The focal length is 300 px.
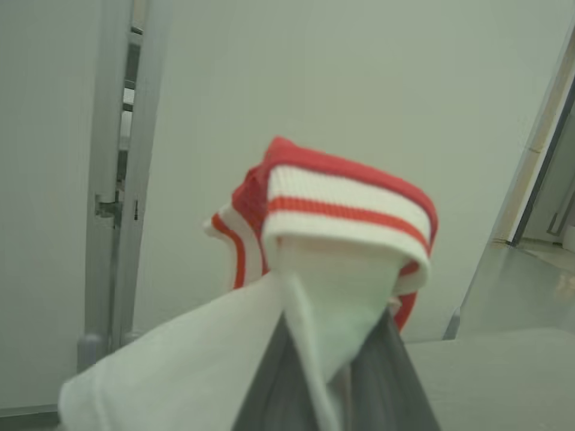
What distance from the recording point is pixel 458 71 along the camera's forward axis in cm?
63.7

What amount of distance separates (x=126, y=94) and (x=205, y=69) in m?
0.127

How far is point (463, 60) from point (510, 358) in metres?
0.649

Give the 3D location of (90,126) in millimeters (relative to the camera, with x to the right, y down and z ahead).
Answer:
(-299, -137, 481)

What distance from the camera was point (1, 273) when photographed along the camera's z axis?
0.504 m

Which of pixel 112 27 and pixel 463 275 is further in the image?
pixel 463 275

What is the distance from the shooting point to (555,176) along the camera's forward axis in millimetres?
2885

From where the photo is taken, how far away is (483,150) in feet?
2.410

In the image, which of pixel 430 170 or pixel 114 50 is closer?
pixel 114 50

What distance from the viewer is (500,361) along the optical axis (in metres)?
0.488

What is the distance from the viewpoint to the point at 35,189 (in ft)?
1.587

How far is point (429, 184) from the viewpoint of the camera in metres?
0.713

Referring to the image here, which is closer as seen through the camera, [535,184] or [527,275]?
[527,275]

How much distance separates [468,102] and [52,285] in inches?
36.96

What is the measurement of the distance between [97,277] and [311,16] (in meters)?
0.598

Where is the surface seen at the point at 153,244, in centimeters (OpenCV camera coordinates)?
(-24.0, 5.3, 56.4)

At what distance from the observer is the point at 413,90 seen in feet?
2.028

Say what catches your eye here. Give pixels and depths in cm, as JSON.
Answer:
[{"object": "seat", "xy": [541, 377], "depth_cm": 45.5}]
